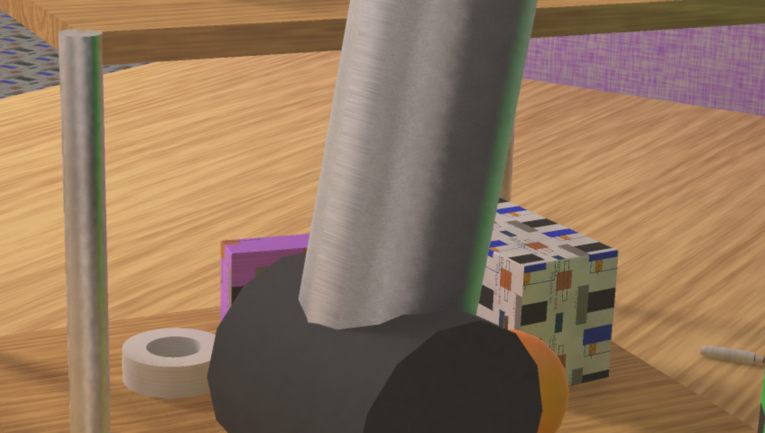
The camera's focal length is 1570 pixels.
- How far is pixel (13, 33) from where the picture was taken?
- 239.3 inches
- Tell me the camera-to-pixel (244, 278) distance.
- 36.0 inches
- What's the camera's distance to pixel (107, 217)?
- 48.8 inches
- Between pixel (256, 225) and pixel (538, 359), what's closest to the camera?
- Pixel (538, 359)
